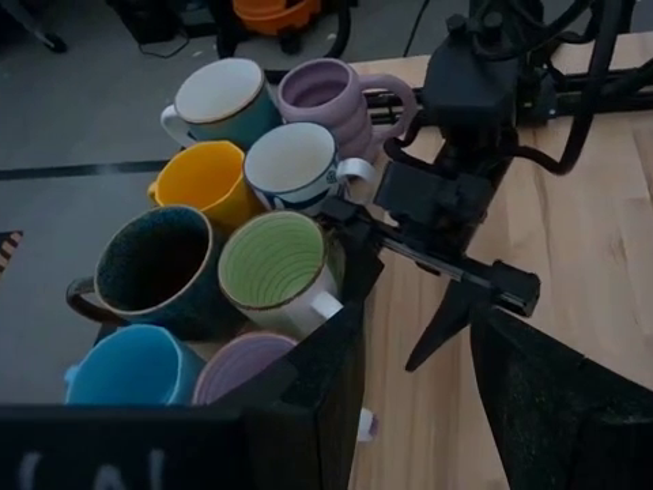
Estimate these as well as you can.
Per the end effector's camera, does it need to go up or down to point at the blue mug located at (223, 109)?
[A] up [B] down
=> [A]
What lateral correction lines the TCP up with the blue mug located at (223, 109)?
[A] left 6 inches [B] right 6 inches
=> [A]
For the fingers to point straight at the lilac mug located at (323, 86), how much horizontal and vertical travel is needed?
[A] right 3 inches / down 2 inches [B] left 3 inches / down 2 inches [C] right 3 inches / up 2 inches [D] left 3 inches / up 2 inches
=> [D]
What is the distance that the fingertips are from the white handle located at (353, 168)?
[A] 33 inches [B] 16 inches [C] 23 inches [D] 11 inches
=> [D]
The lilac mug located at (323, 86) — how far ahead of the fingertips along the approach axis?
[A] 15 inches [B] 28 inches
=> [A]
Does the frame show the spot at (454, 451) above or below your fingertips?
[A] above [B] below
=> [B]
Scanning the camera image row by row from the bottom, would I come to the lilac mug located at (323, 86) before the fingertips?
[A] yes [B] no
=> [B]
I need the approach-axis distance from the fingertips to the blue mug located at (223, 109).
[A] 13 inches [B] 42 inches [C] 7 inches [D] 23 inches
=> [A]
